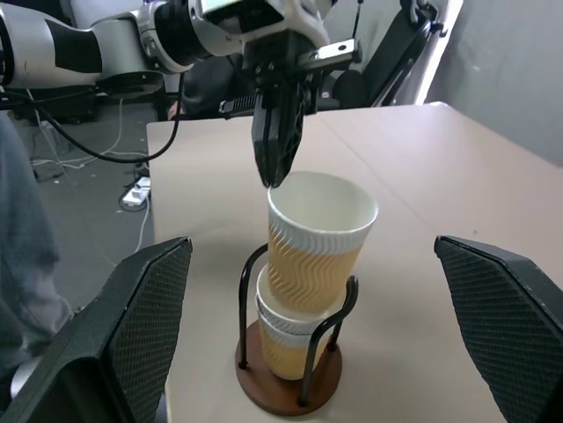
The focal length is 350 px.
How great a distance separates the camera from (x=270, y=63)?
9.26 inches

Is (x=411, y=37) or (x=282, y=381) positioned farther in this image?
(x=411, y=37)

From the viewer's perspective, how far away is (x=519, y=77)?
96.6 cm

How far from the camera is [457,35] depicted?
1.155 meters

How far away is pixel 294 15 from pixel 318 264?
16.1 centimetres

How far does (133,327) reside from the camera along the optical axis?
2.58 inches

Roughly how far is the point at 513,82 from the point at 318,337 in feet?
3.574

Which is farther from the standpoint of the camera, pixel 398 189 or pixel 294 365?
pixel 398 189

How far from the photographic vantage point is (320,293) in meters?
0.227

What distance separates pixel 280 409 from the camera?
0.288 metres

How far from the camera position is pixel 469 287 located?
8.7 cm

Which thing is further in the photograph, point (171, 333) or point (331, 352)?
point (331, 352)

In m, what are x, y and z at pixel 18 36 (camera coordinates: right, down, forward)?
(-0.200, -0.135, 0.266)

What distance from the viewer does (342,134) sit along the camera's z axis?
741mm

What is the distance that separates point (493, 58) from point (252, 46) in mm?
1100

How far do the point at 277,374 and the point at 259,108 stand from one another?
8.84 inches

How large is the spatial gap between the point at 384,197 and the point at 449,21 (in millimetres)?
954

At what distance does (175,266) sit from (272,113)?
18.3cm

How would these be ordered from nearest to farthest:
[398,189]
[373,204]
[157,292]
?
[157,292] < [373,204] < [398,189]

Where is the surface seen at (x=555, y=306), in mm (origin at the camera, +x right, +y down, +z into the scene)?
(52, 18, 64)

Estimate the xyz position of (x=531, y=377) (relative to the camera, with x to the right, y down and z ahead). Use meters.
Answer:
(0.049, 0.032, 0.065)

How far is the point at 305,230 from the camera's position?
0.637 feet

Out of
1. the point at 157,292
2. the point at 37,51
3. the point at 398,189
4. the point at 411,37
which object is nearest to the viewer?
the point at 157,292
